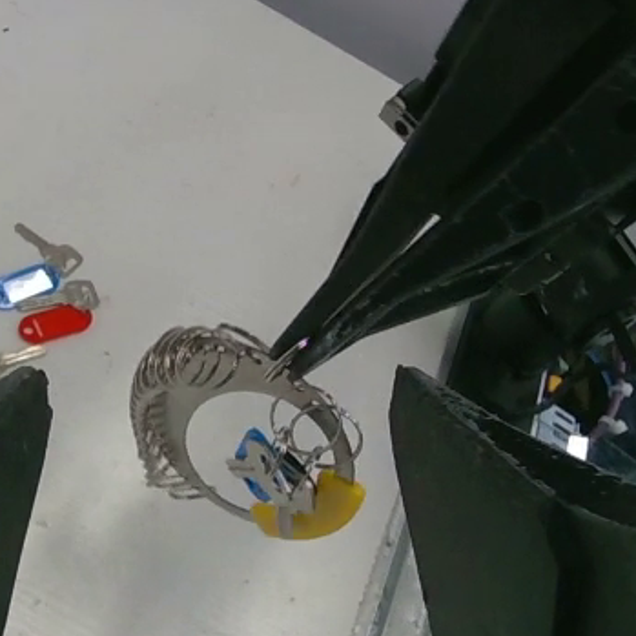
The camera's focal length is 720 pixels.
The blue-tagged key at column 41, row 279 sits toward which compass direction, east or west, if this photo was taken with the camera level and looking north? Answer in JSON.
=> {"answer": "west"}
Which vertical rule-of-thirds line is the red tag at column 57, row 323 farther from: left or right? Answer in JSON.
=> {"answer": "right"}
